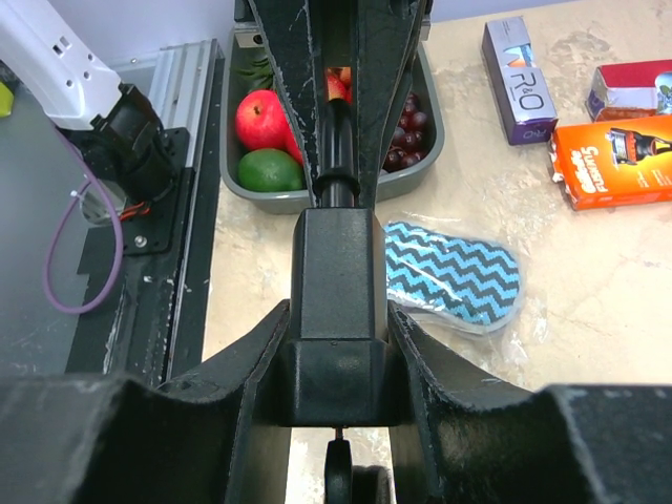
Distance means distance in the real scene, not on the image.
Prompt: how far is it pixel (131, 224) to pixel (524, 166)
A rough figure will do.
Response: around 48 cm

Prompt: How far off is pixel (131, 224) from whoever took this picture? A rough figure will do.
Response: around 51 cm

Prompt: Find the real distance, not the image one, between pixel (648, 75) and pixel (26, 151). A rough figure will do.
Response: around 84 cm

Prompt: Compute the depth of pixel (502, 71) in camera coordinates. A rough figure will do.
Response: around 50 cm

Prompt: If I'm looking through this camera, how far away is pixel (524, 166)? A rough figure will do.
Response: around 49 cm

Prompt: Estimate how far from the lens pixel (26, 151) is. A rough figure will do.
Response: around 61 cm

